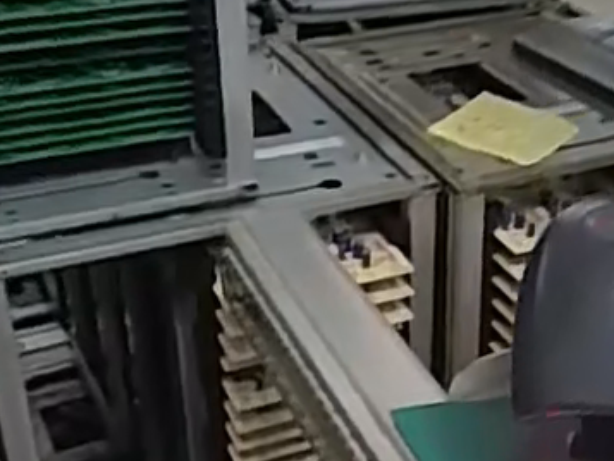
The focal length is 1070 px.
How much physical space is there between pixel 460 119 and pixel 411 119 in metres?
0.040

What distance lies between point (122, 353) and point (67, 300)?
0.134 meters

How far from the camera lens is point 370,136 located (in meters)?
0.871

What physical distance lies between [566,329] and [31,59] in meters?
0.460

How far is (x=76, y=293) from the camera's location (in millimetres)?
1601

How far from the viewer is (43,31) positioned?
0.689 metres

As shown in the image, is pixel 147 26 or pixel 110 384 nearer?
pixel 147 26

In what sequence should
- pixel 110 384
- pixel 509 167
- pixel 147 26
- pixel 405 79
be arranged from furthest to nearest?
pixel 110 384 > pixel 405 79 > pixel 509 167 > pixel 147 26

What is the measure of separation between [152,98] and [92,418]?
2.590ft

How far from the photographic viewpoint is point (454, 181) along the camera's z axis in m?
0.779

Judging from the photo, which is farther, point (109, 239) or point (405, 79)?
point (405, 79)

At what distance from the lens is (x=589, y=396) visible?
13.16 inches

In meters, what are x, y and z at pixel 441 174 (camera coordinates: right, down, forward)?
(0.099, -0.041, 0.785)

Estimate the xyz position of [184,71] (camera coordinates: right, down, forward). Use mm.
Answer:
(-81, -106, 731)

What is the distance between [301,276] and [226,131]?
180mm

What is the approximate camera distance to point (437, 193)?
2.529 ft

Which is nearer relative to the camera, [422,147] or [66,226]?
[66,226]

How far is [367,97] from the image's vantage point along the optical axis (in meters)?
0.928

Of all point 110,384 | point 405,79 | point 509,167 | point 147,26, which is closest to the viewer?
point 147,26

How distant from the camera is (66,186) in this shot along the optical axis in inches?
29.49

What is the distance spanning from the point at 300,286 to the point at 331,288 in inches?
0.77

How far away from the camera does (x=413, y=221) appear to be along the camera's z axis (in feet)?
2.570

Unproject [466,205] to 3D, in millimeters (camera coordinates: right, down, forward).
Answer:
(117, -18, 774)
